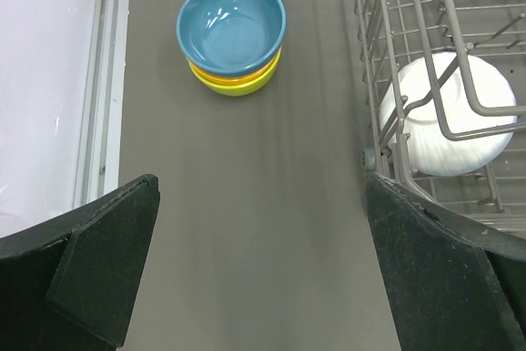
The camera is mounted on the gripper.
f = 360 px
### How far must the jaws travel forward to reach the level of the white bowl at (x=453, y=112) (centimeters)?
Approx. 12.0cm

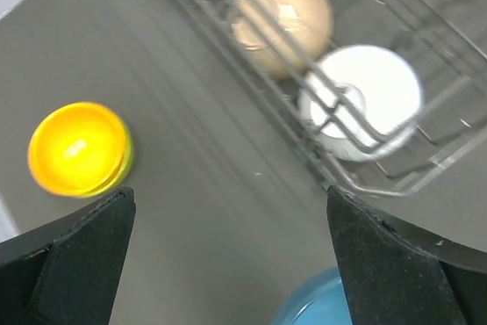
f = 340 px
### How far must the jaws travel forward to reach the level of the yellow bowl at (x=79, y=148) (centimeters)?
Approx. 19.5cm

